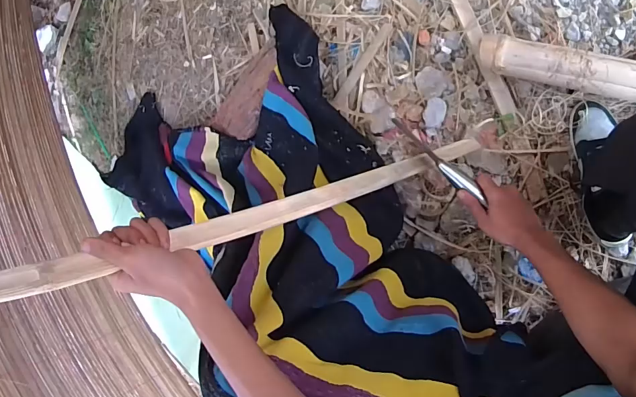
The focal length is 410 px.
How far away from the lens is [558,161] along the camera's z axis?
24.90 inches

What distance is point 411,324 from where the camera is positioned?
1.755ft

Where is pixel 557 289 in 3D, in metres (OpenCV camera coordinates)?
(0.268, 0.119, 0.415)

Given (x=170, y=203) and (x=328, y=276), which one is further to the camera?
(x=170, y=203)

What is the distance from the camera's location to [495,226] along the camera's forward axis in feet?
1.686

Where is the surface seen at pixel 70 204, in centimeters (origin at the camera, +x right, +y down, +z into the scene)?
(-86.4, 6.6, 125.6)

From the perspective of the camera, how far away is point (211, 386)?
41.7 centimetres

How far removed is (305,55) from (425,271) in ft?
1.522

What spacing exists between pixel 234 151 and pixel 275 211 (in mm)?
502

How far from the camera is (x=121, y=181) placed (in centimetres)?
106.9

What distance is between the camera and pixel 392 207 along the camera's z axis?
0.728 m

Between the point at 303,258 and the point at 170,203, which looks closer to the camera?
the point at 303,258

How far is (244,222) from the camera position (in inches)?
17.51

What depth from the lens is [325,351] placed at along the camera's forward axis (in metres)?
0.473

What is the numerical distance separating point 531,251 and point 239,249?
424 millimetres

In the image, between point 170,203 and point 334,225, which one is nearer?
point 334,225

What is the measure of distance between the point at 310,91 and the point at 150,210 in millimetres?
600

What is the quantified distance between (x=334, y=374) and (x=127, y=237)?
0.841ft

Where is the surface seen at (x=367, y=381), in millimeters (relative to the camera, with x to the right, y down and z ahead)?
(45, 205, 426)

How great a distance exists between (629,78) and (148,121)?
113.4cm

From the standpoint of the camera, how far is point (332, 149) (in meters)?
0.790
